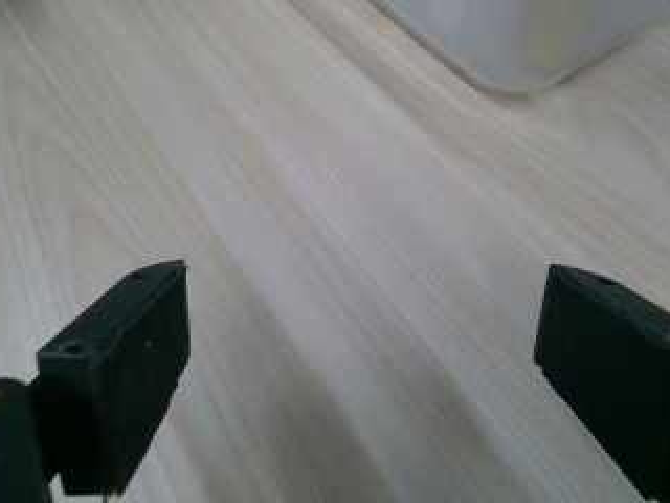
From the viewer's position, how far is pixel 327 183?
162mm

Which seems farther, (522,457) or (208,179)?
(208,179)

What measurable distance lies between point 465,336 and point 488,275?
0.072 feet

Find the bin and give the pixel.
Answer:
[522,36]

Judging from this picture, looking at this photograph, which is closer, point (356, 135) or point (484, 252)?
point (484, 252)

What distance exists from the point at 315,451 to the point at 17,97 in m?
0.184

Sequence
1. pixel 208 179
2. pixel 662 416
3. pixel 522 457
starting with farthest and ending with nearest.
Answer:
1. pixel 208 179
2. pixel 522 457
3. pixel 662 416

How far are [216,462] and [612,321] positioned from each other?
9.9 cm

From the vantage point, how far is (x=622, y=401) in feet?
0.242

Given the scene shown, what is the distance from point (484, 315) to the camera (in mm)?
139

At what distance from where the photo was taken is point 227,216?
0.155 meters

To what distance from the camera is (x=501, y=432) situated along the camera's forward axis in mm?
123

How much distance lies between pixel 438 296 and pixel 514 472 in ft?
0.167

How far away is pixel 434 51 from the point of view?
0.622 ft

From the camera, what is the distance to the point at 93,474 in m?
0.063

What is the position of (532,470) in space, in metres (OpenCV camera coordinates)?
(0.051, 0.057, 0.119)

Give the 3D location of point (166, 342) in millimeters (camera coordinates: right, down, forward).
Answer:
(-31, 17, 83)

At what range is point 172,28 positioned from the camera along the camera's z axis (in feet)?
0.664
